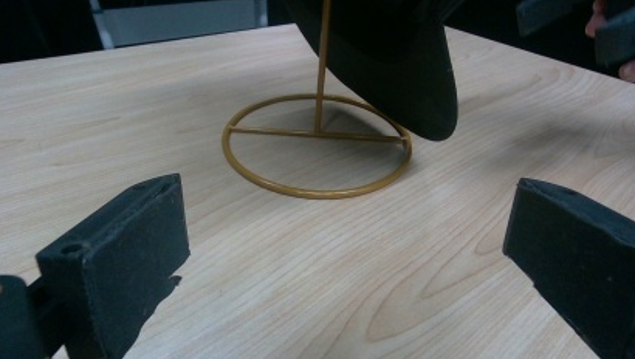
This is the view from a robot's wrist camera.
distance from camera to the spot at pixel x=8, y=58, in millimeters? 1359 millimeters.
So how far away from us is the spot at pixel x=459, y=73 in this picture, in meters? 0.436 meters.
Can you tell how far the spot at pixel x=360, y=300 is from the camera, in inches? 6.8 inches.
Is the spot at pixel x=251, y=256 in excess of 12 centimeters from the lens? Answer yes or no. Yes.
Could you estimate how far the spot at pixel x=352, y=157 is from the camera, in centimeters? 27.3 centimeters.
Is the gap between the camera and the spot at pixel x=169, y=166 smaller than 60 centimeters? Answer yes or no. Yes.
